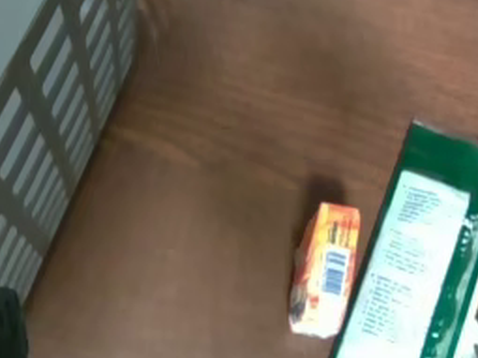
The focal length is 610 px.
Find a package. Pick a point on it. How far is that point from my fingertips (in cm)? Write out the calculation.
Where the fingertips would meet: at (269, 321), depth ≈ 9.5 cm
Package: at (325, 257), depth ≈ 36.3 cm
Forward = object depth - fingertip depth = 36.3 - 9.5 = 26.8 cm
Right of the fingertips ≈ 3.0 cm
Down from the fingertips ≈ 5.7 cm
Distance = √(forward² + right² + down²) = √(26.8² + 3.0² + 5.7²) = 27.6 cm
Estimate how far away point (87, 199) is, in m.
0.414
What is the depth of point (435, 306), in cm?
39.5
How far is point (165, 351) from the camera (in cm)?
38.1
